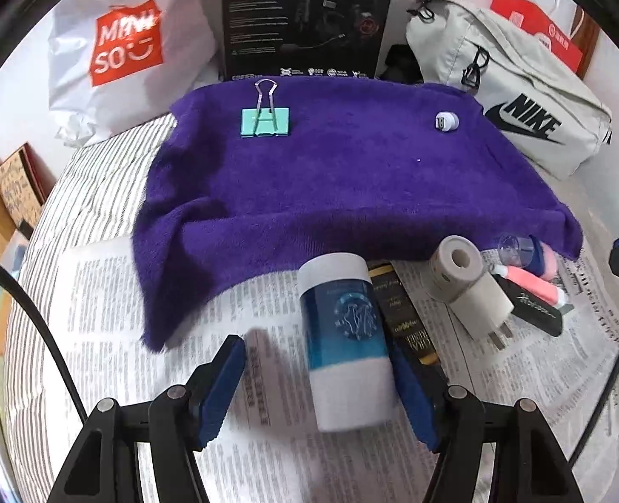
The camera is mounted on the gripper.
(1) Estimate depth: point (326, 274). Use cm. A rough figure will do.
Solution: I'd say 11 centimeters.
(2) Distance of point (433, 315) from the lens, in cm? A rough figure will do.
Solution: Maybe 14 centimeters.
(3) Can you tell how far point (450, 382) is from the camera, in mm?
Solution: Looks like 114 millimeters.
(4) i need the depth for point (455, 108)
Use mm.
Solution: 260 millimeters or so.
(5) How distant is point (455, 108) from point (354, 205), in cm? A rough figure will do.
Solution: About 24 centimeters, straight-line.
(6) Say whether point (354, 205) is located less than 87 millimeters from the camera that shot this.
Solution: no
